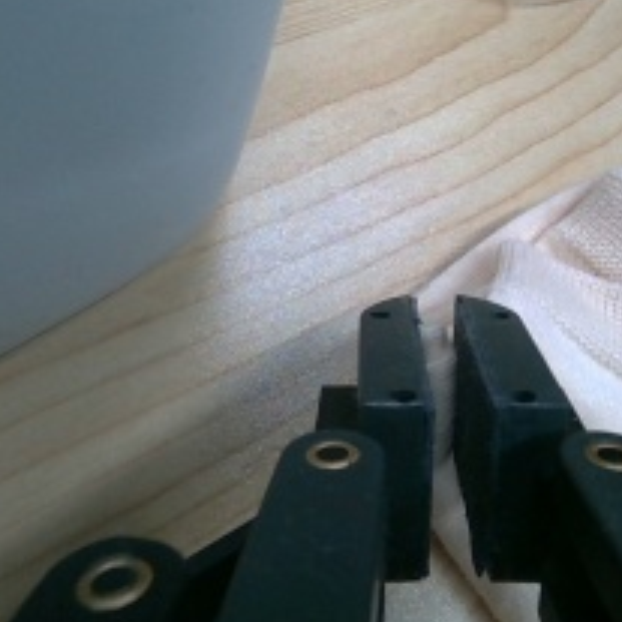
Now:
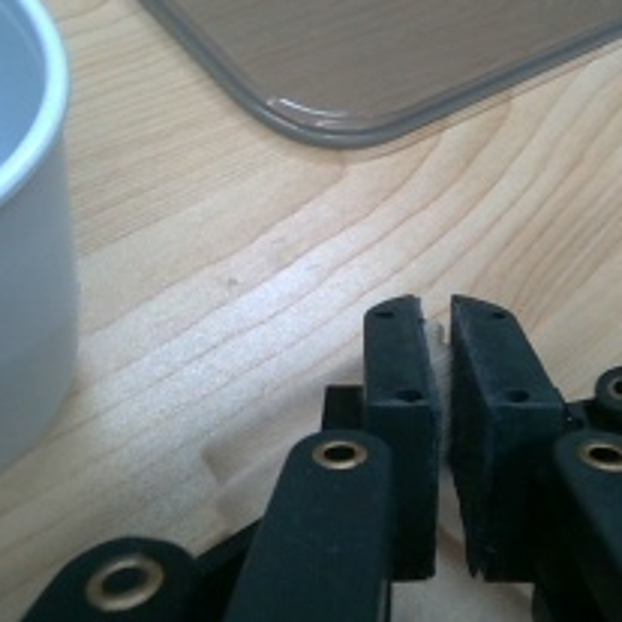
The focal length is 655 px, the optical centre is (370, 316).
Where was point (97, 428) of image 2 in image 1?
[250, 244]
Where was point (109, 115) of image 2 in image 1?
out of view
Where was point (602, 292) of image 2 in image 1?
out of view
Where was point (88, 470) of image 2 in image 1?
[242, 287]
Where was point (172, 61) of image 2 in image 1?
out of view
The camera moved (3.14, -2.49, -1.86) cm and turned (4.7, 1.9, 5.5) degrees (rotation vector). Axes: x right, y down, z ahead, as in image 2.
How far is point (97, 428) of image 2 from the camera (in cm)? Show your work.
Match in image 1: (250, 244)
Lens distortion: small
With the camera's turn undone = (250, 244) rotated by (-4.7, -1.9, -5.5) degrees = (224, 311)
Disparity in x = 224 - 97 = 127 px
Pixels from centre = 224 - 370 = -146 px
Depth = (focal length * move right - pixels from centre * move ahead) / disparity = (655 * 3.14 - (-146) * (-1.86)) / 127 = (2056.7 - 271.56) / 127 = 1785.14 / 127 = 14.1 cm
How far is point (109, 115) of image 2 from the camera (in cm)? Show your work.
Match in image 1: out of view, so can't triangulate
Estimated depth ~ 18.6 cm
